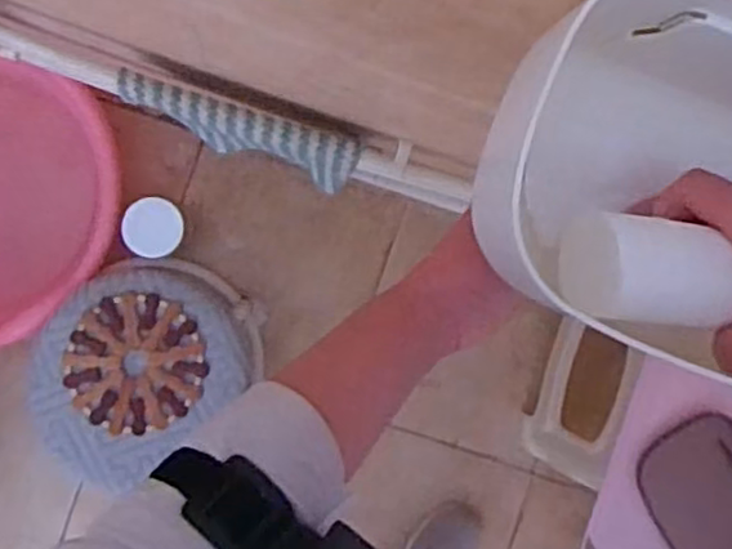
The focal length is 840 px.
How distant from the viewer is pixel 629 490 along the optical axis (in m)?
0.927

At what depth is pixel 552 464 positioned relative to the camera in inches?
45.94

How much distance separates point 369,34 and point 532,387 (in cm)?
77.6

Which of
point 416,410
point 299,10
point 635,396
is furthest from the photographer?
point 416,410

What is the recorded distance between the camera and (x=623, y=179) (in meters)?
0.403

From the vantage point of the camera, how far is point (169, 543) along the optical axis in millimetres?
341

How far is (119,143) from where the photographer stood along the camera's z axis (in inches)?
42.66

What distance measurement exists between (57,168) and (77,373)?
418mm

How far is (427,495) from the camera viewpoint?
116.9 centimetres

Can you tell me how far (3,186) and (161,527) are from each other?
97.5cm

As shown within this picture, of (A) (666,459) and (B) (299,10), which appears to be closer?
(B) (299,10)

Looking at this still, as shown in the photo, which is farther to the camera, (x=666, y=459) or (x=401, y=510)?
(x=401, y=510)

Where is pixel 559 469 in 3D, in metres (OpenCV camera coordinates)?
(0.256, 0.257, 1.155)

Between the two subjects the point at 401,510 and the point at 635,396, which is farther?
the point at 401,510

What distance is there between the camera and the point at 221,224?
1139 mm

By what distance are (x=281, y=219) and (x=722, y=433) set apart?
1.944ft

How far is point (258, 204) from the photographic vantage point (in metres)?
1.145

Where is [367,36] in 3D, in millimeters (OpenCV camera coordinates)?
(1, -144, 496)

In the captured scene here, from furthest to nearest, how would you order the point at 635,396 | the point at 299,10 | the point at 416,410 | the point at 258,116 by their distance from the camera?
the point at 416,410 → the point at 635,396 → the point at 258,116 → the point at 299,10

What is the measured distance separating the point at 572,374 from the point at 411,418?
218 mm

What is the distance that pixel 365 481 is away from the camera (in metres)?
1.140

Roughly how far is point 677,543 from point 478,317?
611mm

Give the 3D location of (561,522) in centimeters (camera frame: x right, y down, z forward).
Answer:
(26.7, 34.0, 120.5)
